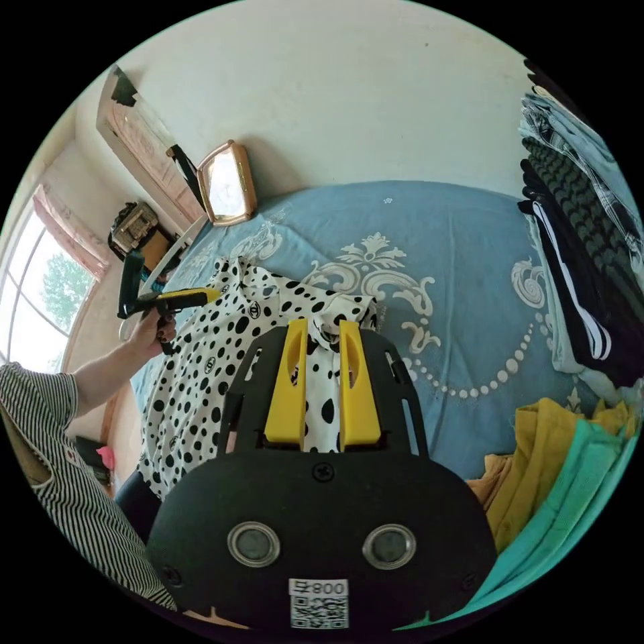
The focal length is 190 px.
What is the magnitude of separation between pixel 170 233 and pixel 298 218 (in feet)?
6.954

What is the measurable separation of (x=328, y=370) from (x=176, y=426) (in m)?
0.369

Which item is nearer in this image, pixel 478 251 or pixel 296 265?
pixel 478 251

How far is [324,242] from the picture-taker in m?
0.394

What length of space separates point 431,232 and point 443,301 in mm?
160

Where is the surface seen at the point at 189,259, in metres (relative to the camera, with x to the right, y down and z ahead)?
(-0.657, -0.329, 0.745)

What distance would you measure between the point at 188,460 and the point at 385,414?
393 mm

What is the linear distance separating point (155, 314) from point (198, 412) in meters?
0.198

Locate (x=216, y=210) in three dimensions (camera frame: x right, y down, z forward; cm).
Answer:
(-53.4, -58.1, 73.6)

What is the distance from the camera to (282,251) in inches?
17.47

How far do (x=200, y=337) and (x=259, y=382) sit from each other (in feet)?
1.377

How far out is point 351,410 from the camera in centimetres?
6.8

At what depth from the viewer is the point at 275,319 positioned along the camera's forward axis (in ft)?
1.093

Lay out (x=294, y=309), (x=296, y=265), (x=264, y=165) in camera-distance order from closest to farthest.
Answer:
(x=294, y=309)
(x=296, y=265)
(x=264, y=165)

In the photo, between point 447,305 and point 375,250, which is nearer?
point 447,305

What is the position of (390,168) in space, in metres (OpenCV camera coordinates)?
(0.198, -0.467, 0.412)

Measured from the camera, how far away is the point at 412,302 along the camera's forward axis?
0.257m

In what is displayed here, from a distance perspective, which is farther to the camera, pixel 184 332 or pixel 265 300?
pixel 184 332

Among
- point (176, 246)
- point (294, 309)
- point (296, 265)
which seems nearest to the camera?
point (294, 309)

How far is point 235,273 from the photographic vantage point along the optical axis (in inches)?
18.06

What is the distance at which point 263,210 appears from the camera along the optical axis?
637 mm

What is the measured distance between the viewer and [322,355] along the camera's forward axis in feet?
0.875

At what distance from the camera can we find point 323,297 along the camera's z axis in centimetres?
30.4
